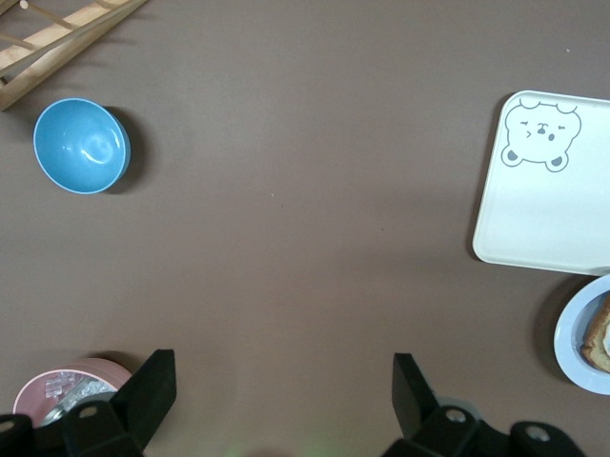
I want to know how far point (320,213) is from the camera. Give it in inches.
The depth is 23.3 inches.

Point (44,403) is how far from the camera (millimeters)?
624 millimeters from the camera.

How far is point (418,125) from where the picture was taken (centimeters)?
That's 56.1 centimeters.

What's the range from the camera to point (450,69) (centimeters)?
It's 54.4 centimeters away.

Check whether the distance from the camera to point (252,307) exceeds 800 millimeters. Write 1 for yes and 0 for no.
0

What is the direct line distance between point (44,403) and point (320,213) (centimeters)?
That's roughly 56.9 centimeters.

